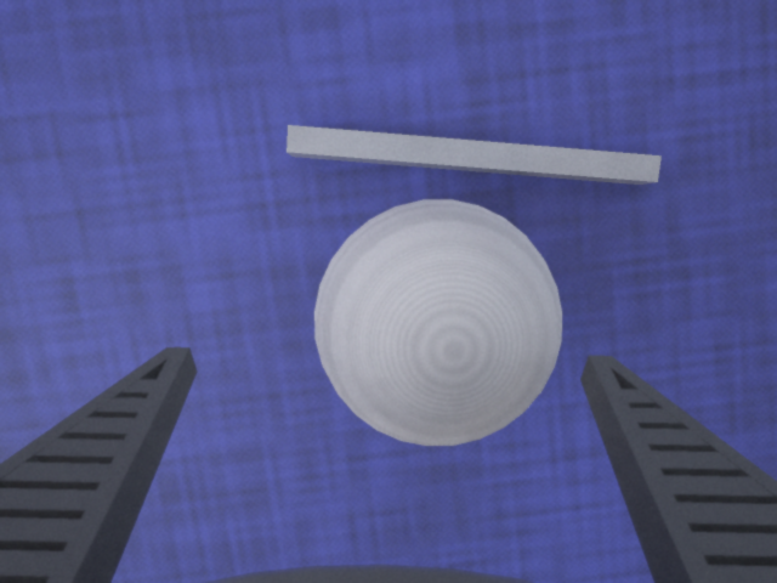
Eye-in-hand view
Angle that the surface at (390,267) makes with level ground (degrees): 38
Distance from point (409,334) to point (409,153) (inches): 2.8
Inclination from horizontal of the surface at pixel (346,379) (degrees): 51
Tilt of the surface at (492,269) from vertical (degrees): 54
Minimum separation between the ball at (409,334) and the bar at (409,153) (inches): 0.7
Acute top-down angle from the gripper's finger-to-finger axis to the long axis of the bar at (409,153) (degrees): 3
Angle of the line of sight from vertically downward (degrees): 8
